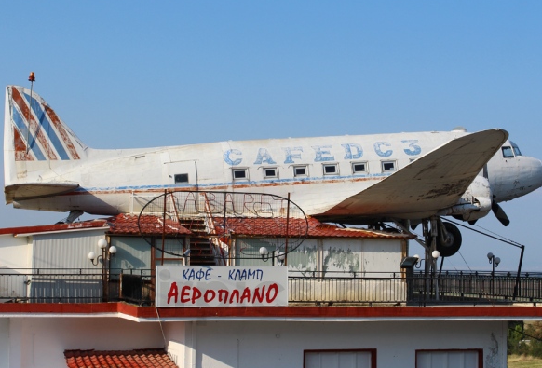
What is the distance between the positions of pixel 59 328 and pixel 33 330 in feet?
2.60

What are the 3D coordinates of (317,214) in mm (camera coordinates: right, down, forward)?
(1897, 1265, 36080)

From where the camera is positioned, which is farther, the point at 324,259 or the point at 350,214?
the point at 350,214

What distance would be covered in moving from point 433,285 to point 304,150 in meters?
7.82

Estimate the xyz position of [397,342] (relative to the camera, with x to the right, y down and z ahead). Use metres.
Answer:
(3.88, 4.86, 26.91)

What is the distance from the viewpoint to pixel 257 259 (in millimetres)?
30375

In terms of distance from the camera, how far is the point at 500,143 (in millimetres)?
32391

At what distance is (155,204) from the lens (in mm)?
35448

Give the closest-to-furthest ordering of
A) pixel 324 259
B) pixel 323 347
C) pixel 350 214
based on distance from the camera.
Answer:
pixel 323 347 < pixel 324 259 < pixel 350 214

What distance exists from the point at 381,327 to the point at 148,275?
7.89m

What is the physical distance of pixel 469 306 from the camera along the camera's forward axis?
88.1 ft

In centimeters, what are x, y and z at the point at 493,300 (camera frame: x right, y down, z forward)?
(754, 395, 2972)

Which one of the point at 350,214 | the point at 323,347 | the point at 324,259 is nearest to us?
the point at 323,347

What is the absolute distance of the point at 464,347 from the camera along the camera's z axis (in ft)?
90.4

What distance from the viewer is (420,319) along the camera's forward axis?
86.2 feet

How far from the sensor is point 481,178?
126 feet

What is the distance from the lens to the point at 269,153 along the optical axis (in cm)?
3679

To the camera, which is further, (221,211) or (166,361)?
(221,211)

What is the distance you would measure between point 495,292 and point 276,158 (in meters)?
10.6

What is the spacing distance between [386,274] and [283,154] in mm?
8227

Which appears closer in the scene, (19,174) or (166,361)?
(166,361)

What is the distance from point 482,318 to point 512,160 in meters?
15.0

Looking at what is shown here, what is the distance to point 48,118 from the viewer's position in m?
36.6
